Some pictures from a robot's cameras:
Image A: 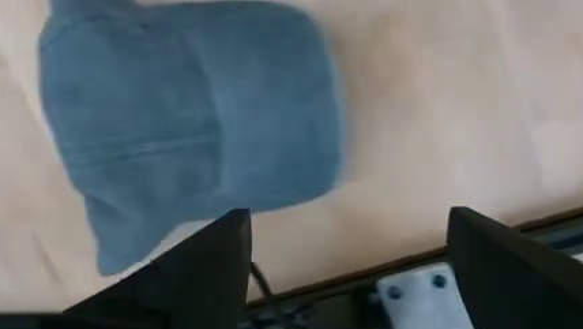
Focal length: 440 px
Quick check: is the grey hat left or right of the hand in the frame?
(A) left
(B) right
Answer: A
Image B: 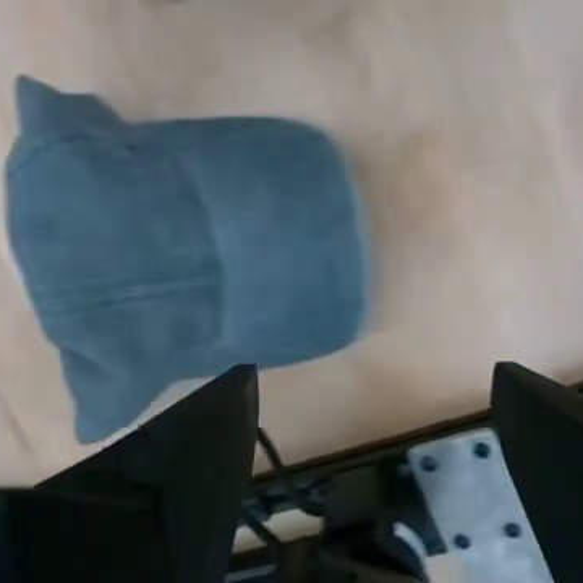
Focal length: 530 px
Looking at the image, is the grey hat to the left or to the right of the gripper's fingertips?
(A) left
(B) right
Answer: A
